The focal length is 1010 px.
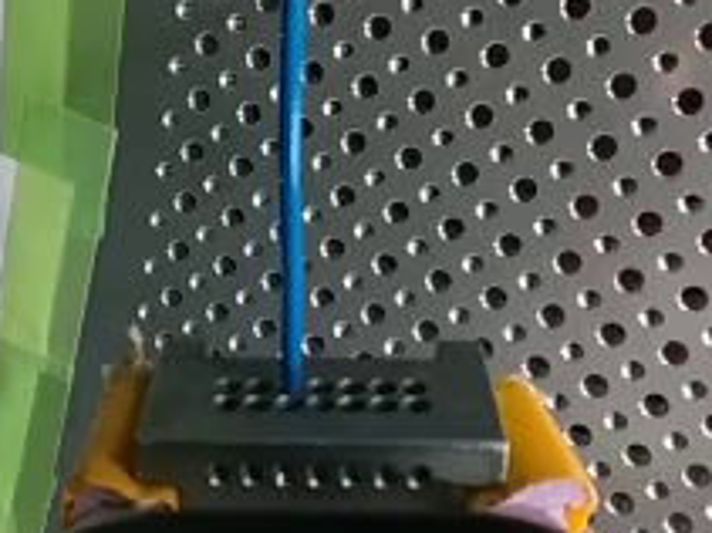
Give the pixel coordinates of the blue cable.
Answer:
(295, 79)

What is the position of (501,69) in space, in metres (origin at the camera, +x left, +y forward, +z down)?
(-0.046, 0.328, -0.063)

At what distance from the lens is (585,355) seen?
0.350 meters

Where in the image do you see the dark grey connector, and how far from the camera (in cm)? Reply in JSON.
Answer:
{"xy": [322, 416], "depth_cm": 11.4}

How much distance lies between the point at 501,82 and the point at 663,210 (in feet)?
0.214

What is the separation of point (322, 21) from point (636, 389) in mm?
164

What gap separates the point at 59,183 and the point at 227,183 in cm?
7.3

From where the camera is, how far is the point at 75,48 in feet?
1.220

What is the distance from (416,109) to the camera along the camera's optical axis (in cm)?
34.2

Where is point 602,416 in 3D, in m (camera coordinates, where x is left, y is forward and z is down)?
(-0.085, 0.355, 0.052)

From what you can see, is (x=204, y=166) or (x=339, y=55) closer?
(x=339, y=55)

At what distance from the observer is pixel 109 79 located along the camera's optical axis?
0.372 m

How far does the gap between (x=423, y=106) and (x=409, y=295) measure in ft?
0.226

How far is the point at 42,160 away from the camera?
0.392 meters

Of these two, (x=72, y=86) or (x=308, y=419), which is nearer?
(x=308, y=419)

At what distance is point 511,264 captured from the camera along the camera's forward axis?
34.8cm

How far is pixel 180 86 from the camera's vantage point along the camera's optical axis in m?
0.363

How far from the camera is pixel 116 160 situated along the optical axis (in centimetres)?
38.1

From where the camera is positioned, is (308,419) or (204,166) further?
(204,166)
